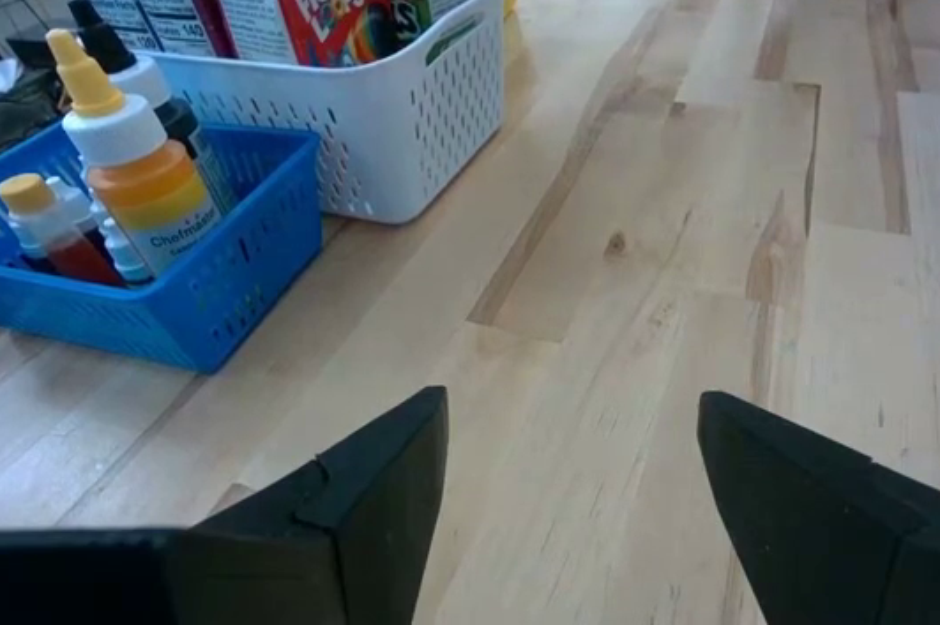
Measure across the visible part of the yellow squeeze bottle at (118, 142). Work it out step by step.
Physical size ≈ 2.9 cm
Endpoints: (88, 165), (155, 115)
Size in pixels = sqrt((155 - 88)^2 + (165 - 115)^2) = 84 px
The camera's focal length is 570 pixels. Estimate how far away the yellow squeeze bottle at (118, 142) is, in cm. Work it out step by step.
Distance = focal length * physical size / size in pixels = 570 * 2.9 / 84 = 19.7 cm
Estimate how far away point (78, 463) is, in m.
0.21
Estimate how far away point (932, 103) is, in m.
0.34
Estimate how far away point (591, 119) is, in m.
0.36
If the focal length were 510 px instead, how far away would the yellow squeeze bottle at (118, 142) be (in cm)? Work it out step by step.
Distance = focal length * physical size / size in pixels = 510 * 2.9 / 84 = 17.6 cm
